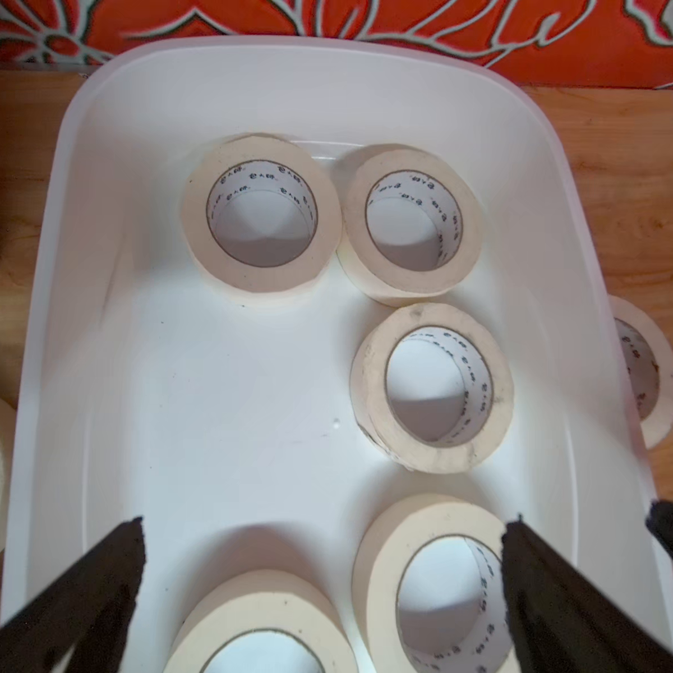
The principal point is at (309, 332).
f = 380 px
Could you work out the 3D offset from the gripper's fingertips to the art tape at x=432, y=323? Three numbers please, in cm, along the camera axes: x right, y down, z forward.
[8.5, -5.2, 18.2]
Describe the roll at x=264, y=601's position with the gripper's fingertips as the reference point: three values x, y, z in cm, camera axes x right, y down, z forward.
[-3.0, 9.8, 12.2]
